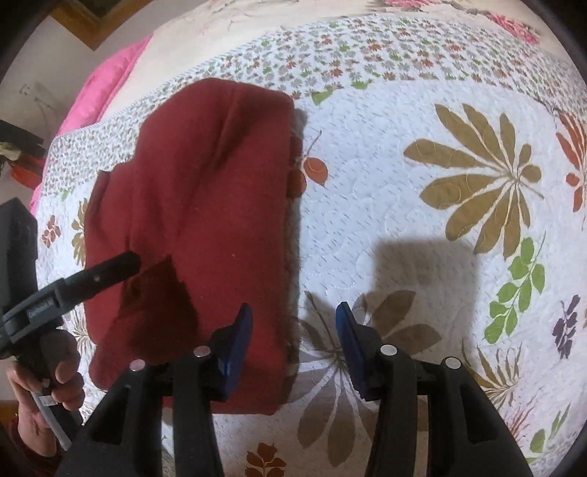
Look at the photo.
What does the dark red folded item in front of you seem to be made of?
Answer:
Soft fabric
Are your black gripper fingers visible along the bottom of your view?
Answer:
Yes, the black gripper fingers are visible at the bottom.
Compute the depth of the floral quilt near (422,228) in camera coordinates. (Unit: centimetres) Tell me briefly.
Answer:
16.2 centimeters from the camera.
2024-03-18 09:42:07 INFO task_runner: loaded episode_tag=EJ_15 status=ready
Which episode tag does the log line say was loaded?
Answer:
EJ_15
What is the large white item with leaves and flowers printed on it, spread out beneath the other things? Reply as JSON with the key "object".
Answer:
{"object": "quilt or bedspread"}
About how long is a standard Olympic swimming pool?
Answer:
A standard Olympic swimming pool is 50 metres long.
